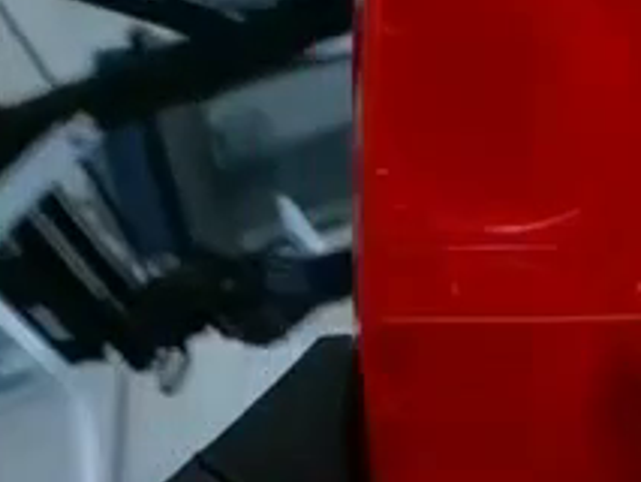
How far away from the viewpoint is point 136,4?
25.84 inches

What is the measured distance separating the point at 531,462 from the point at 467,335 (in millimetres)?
13

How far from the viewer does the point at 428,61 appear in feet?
0.254

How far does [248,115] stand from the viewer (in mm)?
2575

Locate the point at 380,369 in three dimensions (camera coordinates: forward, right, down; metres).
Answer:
(0.084, 0.005, 0.011)

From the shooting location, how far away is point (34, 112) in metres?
0.716

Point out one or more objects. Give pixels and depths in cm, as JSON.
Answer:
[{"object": "red block", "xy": [546, 257], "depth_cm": 8.1}]

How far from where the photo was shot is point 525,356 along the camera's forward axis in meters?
0.083

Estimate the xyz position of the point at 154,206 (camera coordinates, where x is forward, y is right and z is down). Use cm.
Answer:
(210.0, -34.5, -7.5)

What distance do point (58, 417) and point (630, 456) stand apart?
1.312ft

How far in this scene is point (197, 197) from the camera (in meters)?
2.229

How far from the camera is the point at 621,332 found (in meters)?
0.081

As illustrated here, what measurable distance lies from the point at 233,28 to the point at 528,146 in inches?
24.37

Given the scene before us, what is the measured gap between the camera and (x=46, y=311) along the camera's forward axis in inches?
33.16

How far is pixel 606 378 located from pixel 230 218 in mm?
2332
